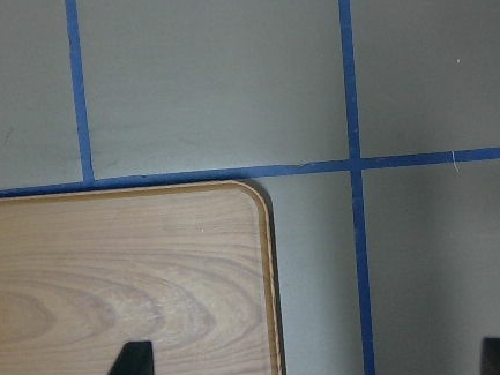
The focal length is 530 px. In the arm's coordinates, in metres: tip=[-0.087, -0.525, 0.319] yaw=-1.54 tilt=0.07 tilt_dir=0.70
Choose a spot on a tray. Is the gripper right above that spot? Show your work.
Tray: pixel (52, 279)
Where the gripper would land: (302, 204)
Gap right in the image ≈ -0.232 m
Gap up in the image ≈ -0.068 m
Image right, in the arm's axes = (cos(yaw), sin(yaw)) = (cos(-1.54), sin(-1.54)) = (0.031, -1.000)
Image up, in the arm's axes = (-sin(yaw), cos(yaw)) = (1.000, 0.031)
Move = gap right × image right + gap up × image up = -0.232 × (0.031, -1.000) + (-0.068) × (1.000, 0.031) = (-0.075, 0.230) m
Target = tip + move = (-0.087, -0.525) + (-0.075, 0.230) = (-0.162, -0.295) m
Length of the move = √((-0.075)² + 0.230²) = 0.242 m
Lined up (within 0.02 m)? 0.242 ≥ 0.02, so no
